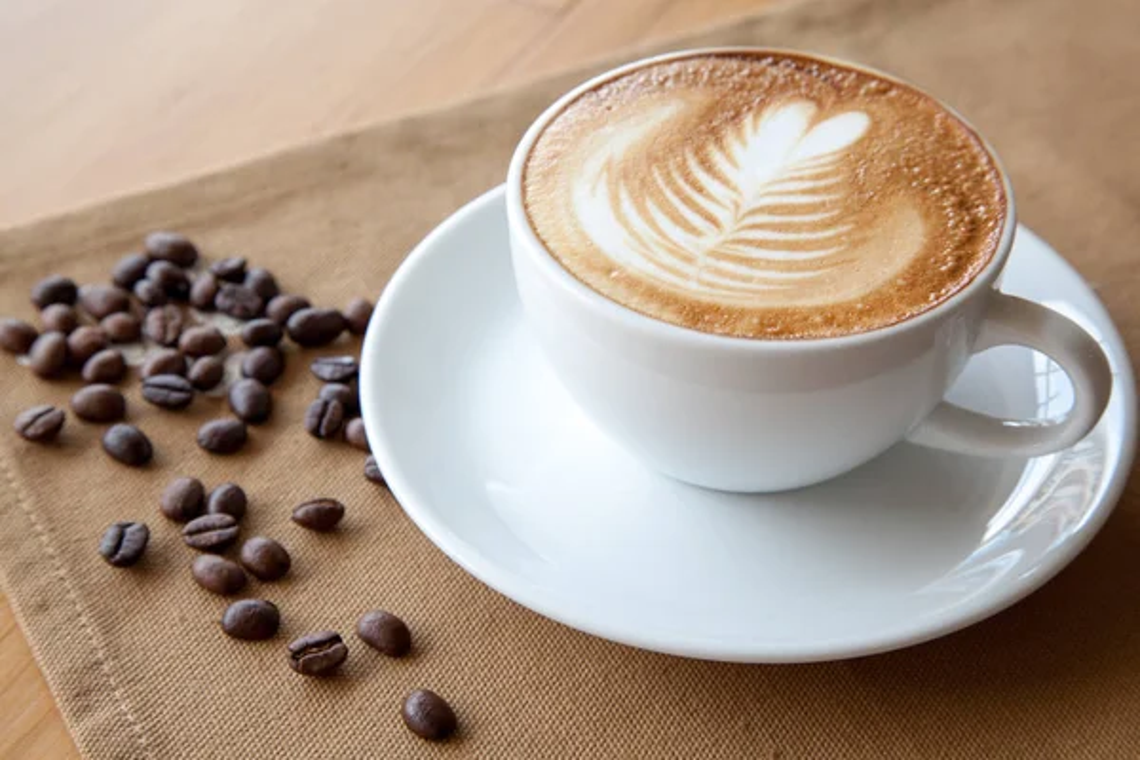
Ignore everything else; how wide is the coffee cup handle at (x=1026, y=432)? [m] My estimate is 0.029 m.
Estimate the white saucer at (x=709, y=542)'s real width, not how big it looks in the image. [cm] About 15.4 cm across.
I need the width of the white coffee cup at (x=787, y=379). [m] Around 0.114 m across.
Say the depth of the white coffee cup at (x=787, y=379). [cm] I'd say 36.0 cm.
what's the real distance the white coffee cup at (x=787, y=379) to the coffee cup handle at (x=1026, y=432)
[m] Around 0.063 m.
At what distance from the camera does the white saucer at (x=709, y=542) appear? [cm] Estimated at 39.1 cm.
